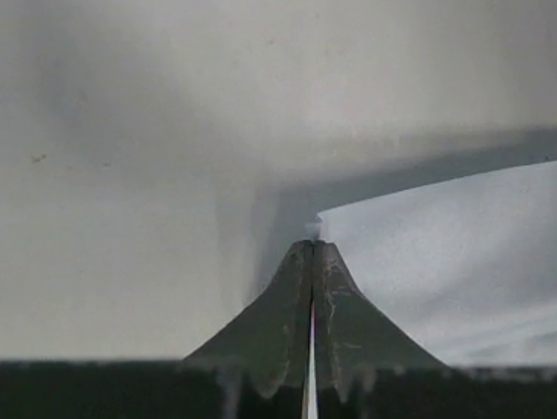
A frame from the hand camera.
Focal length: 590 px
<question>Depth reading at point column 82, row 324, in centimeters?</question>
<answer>That's 16.3 cm.</answer>
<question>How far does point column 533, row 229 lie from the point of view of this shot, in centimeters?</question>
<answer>About 18.3 cm.</answer>
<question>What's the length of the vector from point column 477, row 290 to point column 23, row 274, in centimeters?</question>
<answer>Roughly 13.0 cm in a straight line.</answer>
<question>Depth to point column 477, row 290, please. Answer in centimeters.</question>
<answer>About 18.4 cm from the camera.</answer>
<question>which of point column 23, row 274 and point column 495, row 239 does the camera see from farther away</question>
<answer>Probably point column 495, row 239.</answer>
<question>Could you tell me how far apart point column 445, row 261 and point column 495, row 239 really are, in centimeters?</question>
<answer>They're about 1.8 cm apart.</answer>
